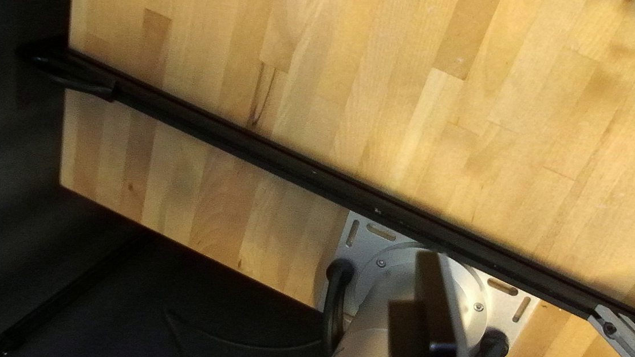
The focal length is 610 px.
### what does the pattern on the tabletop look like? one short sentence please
it's made of wood strips in lighter and darker shades, joined side by side.

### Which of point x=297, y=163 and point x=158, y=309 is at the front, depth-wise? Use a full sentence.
Out of point x=297, y=163 and point x=158, y=309, closest to the camera is point x=297, y=163.

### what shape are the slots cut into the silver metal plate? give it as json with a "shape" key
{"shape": "elongated with rounded ends"}

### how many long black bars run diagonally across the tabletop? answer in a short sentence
there is one long black bar running across it.

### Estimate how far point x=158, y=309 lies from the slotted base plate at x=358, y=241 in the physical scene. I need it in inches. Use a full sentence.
Going straight from the slotted base plate at x=358, y=241 to point x=158, y=309 covers 21.2 inches.

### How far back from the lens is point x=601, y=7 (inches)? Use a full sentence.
Seen from the camera, point x=601, y=7 lies at a depth of 16.5 inches.

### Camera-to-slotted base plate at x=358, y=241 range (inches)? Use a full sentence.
The depth of the slotted base plate at x=358, y=241 is 21.8 inches.

